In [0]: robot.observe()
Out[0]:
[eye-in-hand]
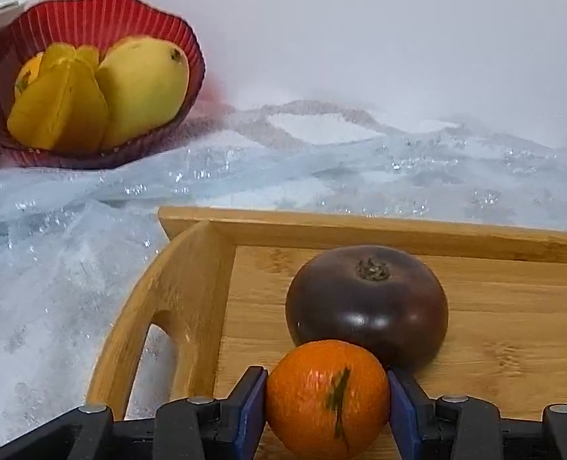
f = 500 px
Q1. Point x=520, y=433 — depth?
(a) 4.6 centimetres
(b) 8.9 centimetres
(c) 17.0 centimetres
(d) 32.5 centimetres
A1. b

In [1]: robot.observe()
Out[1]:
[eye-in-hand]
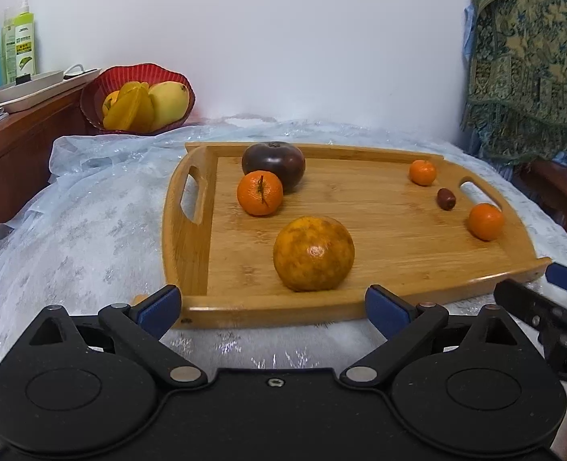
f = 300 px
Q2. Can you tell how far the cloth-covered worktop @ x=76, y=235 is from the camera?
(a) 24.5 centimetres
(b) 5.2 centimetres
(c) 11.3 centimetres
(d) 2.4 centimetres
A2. a

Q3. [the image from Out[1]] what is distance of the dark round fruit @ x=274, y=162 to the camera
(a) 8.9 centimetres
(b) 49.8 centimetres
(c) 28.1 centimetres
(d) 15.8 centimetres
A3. c

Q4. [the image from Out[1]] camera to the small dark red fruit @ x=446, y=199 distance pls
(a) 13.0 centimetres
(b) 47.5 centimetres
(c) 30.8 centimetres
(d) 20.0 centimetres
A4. c

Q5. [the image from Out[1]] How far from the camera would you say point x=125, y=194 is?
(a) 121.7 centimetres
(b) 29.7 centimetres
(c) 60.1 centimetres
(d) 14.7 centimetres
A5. b

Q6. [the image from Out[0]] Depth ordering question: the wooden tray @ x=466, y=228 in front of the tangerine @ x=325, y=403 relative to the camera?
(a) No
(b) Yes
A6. a

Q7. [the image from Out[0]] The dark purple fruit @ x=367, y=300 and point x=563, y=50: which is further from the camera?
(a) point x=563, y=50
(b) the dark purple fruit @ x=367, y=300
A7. a

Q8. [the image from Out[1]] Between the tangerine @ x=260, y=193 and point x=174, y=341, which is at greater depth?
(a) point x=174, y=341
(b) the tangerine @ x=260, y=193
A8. b

